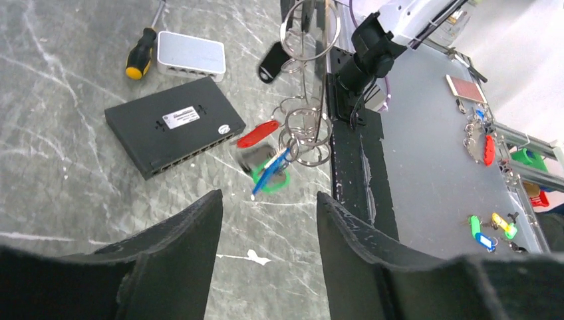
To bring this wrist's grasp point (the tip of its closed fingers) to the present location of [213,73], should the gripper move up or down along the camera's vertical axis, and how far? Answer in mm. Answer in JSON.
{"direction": "up", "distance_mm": 158}

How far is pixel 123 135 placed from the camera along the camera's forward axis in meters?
0.352

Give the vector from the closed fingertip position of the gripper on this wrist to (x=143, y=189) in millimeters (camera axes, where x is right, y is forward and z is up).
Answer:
(-166, 208, -17)

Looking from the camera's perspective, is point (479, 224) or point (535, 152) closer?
point (479, 224)

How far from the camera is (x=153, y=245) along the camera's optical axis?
78 millimetres

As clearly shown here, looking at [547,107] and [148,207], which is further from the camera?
[547,107]

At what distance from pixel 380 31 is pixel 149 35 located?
0.375 meters

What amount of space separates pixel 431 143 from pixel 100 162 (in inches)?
25.04

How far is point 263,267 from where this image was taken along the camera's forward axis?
1.235 ft

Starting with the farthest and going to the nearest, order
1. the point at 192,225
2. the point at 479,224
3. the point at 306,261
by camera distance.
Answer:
the point at 479,224, the point at 306,261, the point at 192,225

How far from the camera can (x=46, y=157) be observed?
329mm

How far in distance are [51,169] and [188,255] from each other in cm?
33.2

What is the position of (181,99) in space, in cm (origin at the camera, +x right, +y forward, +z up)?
(-14.1, 40.7, 8.9)

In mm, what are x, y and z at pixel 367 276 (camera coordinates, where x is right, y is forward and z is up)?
(19, 62, -25)

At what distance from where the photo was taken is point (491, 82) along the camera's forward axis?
4.513 feet

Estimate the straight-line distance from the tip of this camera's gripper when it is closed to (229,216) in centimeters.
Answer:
25.2

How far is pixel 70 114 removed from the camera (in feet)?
1.184

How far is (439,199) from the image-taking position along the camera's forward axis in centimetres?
57.5

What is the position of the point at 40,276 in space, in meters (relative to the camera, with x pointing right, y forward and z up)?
(-0.034, 0.040, -0.016)

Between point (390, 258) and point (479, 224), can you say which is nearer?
point (390, 258)

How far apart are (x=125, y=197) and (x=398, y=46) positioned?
18.61 inches

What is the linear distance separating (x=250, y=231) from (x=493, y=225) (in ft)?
1.782

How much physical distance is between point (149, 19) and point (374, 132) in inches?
18.08

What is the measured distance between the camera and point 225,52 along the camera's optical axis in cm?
51.4

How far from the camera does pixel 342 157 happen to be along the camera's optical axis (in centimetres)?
51.7

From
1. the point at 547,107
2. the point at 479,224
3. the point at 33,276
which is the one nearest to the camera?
the point at 33,276

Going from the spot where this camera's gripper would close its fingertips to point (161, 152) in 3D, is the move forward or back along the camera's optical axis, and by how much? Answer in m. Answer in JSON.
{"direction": "forward", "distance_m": 0.213}
